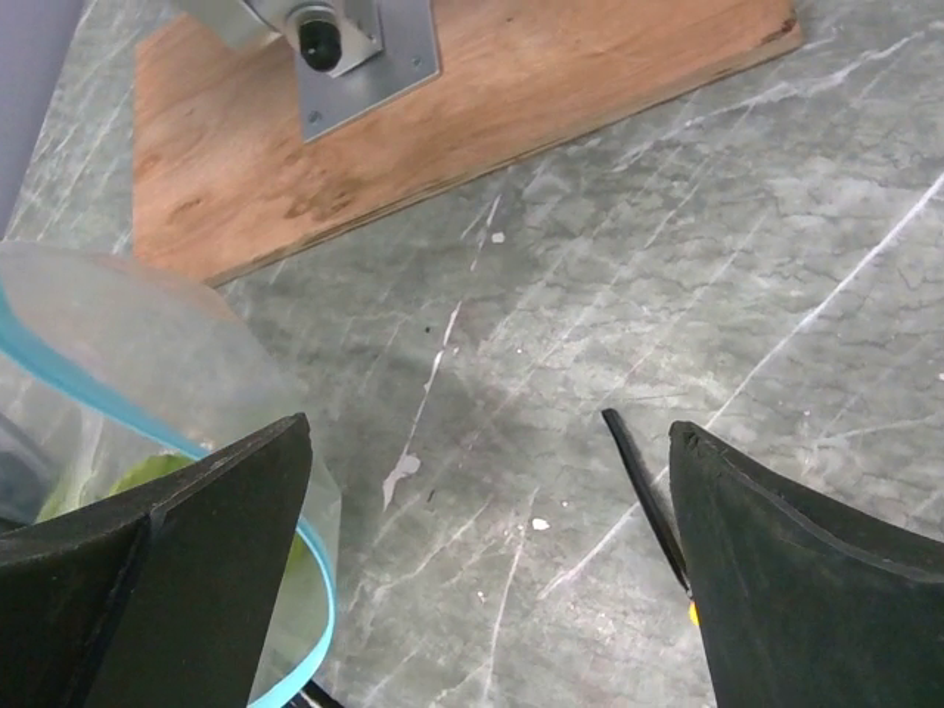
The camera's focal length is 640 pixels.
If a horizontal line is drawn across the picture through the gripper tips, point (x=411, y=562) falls below it.
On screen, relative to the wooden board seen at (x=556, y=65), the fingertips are lower.
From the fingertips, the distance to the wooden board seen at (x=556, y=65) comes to 9 inches.
